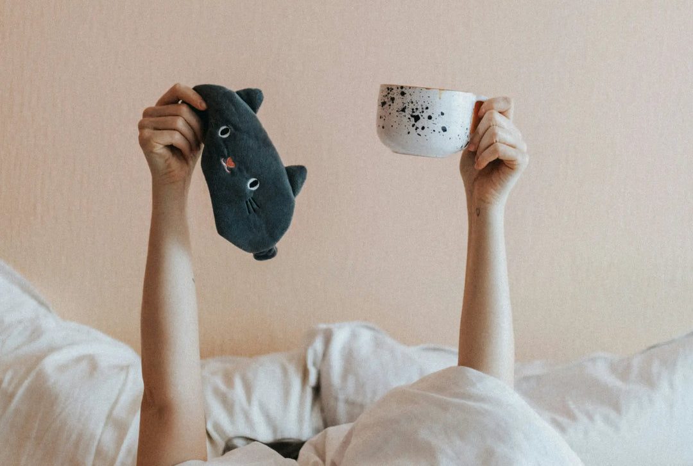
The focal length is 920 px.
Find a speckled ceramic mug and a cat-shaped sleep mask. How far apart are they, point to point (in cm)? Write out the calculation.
Speckled ceramic mug: at (426, 119), depth ≈ 99.1 cm
Cat-shaped sleep mask: at (245, 172), depth ≈ 102.4 cm
Offset across the image ≈ 20.5 cm
Depth offset = 102.4 − 99.1 = 3.3 cm
Total distance = √(offset across the image² + depth offset²) = √(20.5² + 3.3²) = 20.8 cm
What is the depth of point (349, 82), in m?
1.419
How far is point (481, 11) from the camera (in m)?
1.410
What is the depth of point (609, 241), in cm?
149.9
